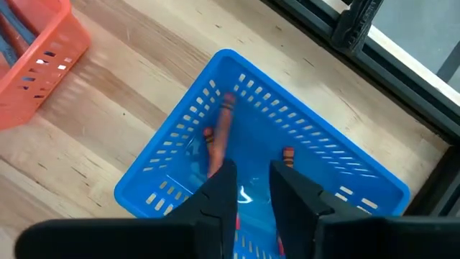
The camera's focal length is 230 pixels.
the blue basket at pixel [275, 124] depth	19 centimetres.
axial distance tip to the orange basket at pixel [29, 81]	5 centimetres.
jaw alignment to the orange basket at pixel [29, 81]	Left: 14 centimetres / up: 3 centimetres.
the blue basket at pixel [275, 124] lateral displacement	Right: 2 centimetres.
